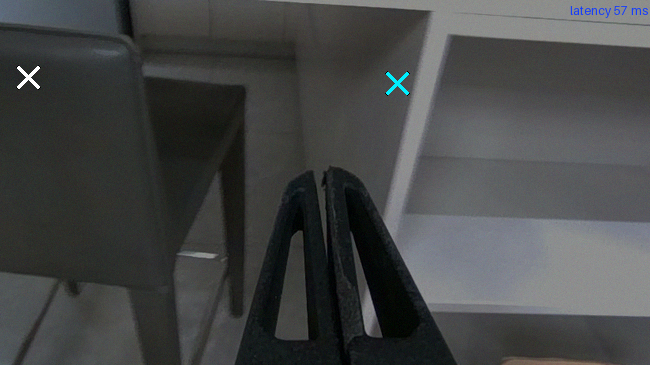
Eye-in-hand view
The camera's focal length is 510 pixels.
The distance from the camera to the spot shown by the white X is 355 mm.
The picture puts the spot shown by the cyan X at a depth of 483 mm.
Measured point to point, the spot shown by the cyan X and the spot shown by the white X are 309 mm apart.
